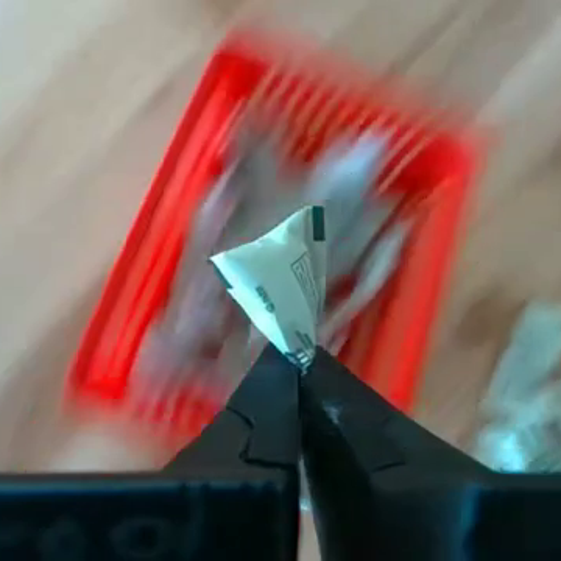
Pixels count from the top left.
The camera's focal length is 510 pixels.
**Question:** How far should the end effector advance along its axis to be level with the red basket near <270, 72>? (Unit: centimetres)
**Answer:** ~17.4 cm.

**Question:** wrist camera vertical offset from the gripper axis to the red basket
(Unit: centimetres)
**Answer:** 6.9 cm up.

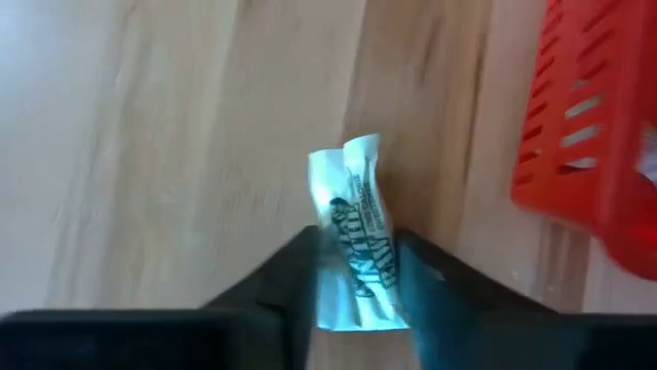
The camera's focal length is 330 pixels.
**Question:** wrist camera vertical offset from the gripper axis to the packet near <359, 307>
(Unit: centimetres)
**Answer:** 0.4 cm down.

